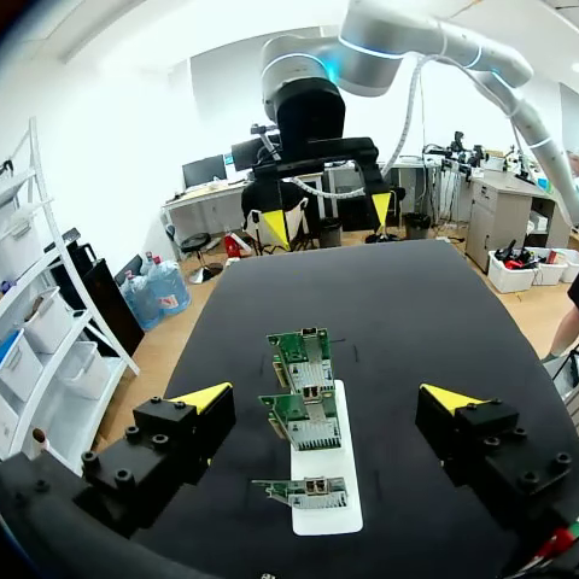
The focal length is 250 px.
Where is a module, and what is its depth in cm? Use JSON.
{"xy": [303, 352], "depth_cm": 27.8}
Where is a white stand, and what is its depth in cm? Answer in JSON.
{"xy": [332, 463], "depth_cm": 26.9}
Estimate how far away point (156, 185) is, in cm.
215.3
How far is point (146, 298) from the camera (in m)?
1.64
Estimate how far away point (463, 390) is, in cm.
32.8
